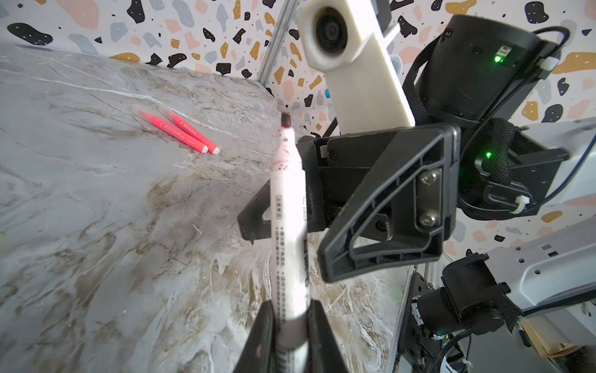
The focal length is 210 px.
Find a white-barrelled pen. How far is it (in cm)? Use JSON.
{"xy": [288, 264], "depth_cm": 8.3}
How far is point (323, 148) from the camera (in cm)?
15.4
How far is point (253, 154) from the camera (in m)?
0.459
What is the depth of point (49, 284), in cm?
18.4
